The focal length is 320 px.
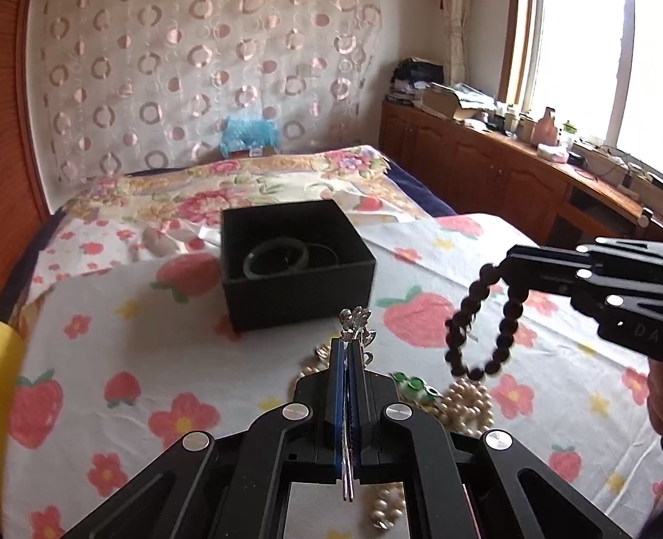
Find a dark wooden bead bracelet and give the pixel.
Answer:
(486, 326)

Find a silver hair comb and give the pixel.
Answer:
[358, 324]

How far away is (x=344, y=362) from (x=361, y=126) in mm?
2344

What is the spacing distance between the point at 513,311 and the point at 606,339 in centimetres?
6.7

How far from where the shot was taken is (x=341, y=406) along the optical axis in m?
0.09

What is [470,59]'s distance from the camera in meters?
1.71

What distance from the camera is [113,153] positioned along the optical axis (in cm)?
160.9

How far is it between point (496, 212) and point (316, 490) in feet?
5.21

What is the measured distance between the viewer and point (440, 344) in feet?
0.89

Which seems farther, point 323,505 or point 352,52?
point 352,52

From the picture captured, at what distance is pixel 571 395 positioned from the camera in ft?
0.71

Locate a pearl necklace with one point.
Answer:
(466,407)

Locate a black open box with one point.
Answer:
[294, 264]

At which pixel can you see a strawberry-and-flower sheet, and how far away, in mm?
(139, 373), 221 mm

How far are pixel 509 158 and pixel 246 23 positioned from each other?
1.71 m

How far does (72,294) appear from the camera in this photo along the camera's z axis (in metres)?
0.28

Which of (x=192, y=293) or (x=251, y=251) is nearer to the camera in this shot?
(x=192, y=293)

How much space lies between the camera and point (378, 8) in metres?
1.65

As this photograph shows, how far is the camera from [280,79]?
180.2 centimetres

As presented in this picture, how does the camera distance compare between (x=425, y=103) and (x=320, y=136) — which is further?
(x=320, y=136)

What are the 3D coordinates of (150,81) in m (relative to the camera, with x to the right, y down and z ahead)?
(-1.116, -1.134, 1.465)

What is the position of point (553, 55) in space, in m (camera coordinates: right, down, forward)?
(1.367, -1.348, 1.286)
